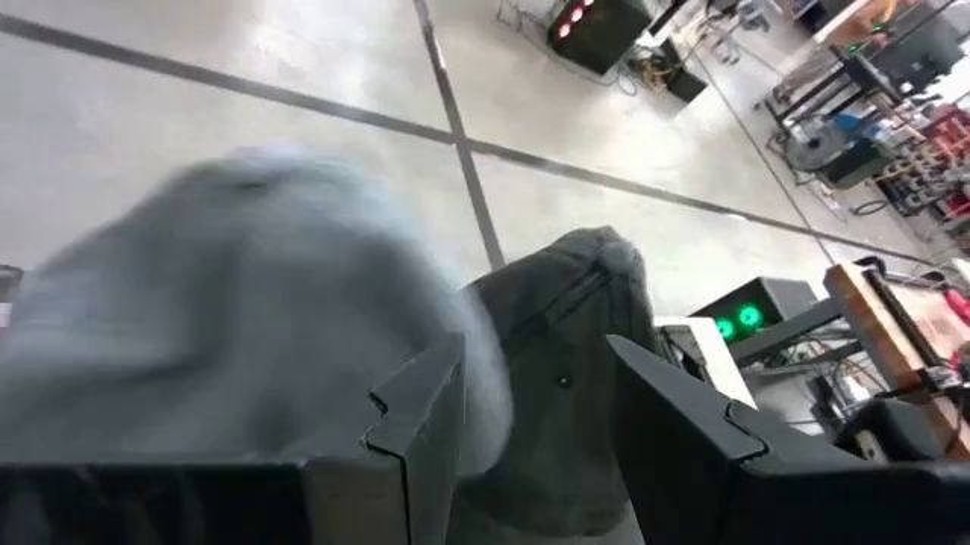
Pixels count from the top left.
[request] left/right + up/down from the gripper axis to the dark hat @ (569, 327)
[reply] Right by 3.0 cm and down by 5.3 cm
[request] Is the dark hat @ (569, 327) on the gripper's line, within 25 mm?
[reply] Nope
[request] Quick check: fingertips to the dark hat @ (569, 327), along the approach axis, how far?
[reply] 12.8 cm
